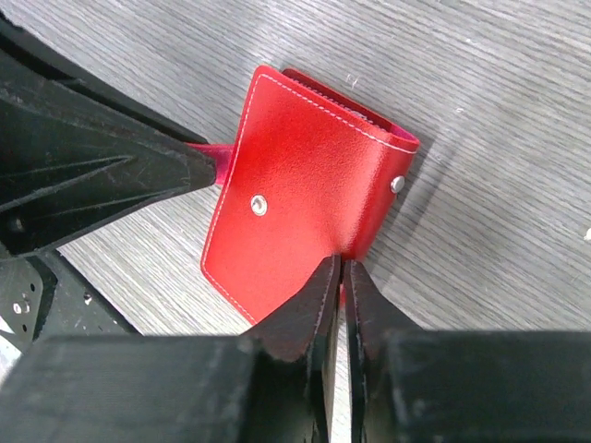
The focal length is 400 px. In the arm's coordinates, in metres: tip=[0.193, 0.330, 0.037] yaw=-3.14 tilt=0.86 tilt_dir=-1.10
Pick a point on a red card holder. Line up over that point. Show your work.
Red card holder: at (321, 156)
Going straight down, the gripper lands at: (339, 268)
Error right in the picture ≈ -0.007 m
Error up in the picture ≈ 0.041 m
Picture right, in the arm's axes = (cos(yaw), sin(yaw)) = (cos(-3.14), sin(-3.14)) = (-1.000, -0.002)
Picture up, in the arm's axes = (-sin(yaw), cos(yaw)) = (0.002, -1.000)
Move = error right * picture right + error up * picture up = -0.007 * (-1.000, -0.002) + 0.041 * (0.002, -1.000) = (0.007, -0.041) m
Goal = tip + move = (0.193, 0.330) + (0.007, -0.041) = (0.200, 0.289) m
Length of the move = sqrt(0.007^2 + (-0.041)^2) = 0.042 m
Lined up before moving (within 0.02 m)? 0.042 >= 0.02, so no
